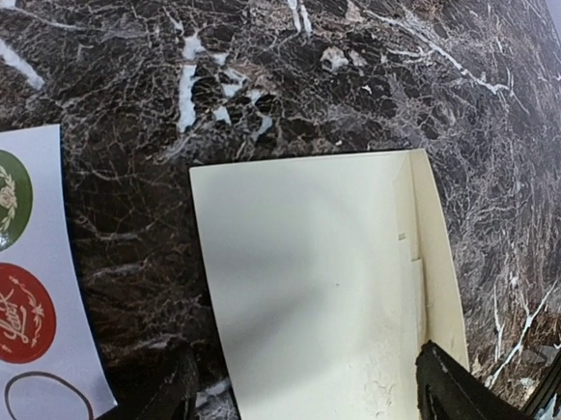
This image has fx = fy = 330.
Measured left/right from the fingertips, the round brown-red sticker at (26, 306) sits 0.087 meters to the left.
The distance separating the green sticker at (15, 185) from the fingertips is 0.107 meters.
In camera coordinates, the round brown-red sticker at (26, 306) has a depth of 0.073 meters.
